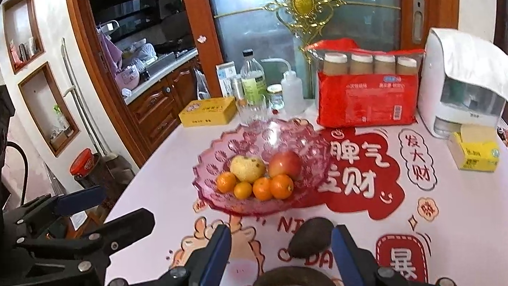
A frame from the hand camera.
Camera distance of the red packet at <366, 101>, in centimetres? 50.3 cm or so.
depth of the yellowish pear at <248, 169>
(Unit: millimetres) Close to 421 mm.
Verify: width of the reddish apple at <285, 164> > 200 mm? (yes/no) no
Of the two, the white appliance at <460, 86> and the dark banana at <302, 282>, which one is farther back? The white appliance is the more distant one.
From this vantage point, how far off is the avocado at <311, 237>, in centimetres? The depth is 31.4 cm.
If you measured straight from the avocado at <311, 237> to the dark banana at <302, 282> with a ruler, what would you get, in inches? 2.7 in
